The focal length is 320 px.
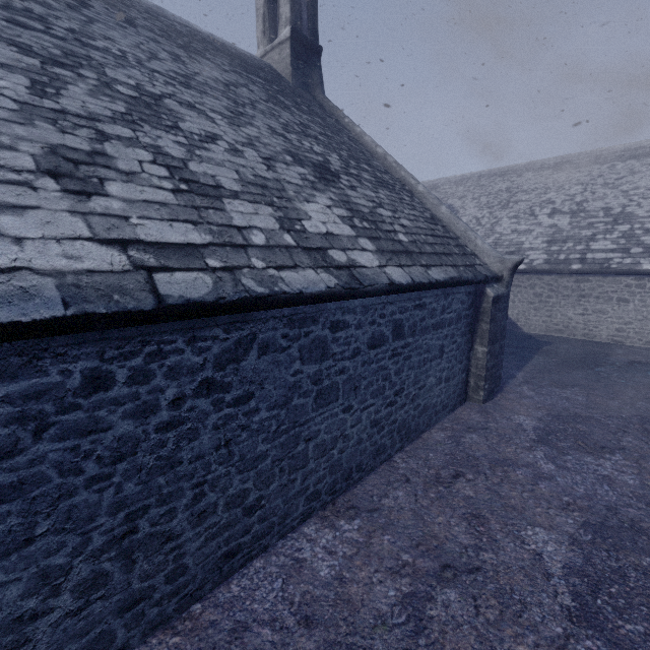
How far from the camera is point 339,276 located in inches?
151

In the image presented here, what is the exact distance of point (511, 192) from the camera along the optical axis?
61.2 feet

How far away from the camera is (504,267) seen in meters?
7.38

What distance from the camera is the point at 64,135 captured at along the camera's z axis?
2992 millimetres

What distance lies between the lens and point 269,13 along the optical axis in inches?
397

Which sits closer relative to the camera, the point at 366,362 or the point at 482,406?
the point at 366,362

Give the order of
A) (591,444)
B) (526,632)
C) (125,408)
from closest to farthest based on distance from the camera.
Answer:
(125,408) < (526,632) < (591,444)

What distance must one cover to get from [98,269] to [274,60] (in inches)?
422

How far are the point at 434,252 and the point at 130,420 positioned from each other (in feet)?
18.4

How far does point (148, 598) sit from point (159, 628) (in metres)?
0.37

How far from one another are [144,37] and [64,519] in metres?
7.46

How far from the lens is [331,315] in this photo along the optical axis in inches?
154

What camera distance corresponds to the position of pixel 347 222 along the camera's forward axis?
16.5 feet

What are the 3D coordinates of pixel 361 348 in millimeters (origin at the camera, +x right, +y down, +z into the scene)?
(488, 323, 4402)

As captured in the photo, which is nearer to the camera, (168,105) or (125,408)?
(125,408)

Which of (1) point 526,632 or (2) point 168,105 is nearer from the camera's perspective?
(1) point 526,632

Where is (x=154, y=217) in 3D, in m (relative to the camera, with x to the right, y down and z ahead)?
(-1.52, -0.96, 2.90)

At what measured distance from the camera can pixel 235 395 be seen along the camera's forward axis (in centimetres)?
309

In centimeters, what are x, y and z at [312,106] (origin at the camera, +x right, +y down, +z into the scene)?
(-35, -606, 899)

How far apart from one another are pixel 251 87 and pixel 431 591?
29.9 feet

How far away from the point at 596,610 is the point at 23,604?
15.2 ft

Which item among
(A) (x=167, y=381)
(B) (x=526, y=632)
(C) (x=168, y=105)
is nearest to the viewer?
(A) (x=167, y=381)

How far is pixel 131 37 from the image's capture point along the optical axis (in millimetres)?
5422
